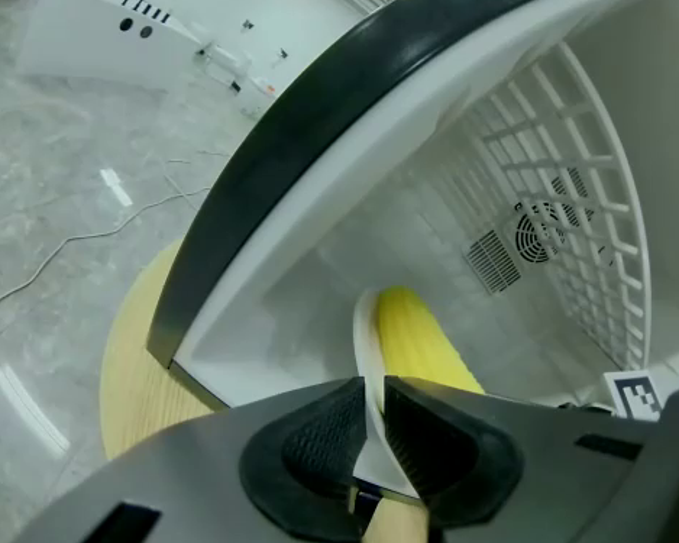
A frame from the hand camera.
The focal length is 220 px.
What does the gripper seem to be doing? It seems to be moving a plate into or out of a white compartment.
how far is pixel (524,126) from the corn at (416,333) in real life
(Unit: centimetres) 17.6 centimeters
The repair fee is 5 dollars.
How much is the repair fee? 5 dollars
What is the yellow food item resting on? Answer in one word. Plate
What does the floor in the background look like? Shiny grey, marble-like floor
